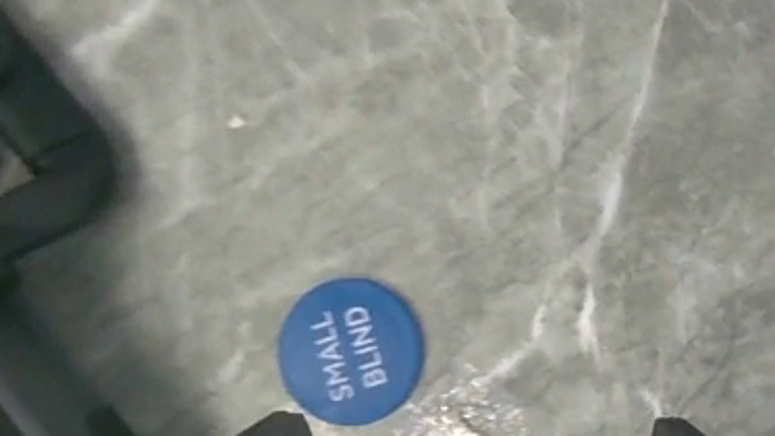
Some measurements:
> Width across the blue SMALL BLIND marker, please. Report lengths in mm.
around 49mm
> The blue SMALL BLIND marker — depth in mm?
around 298mm
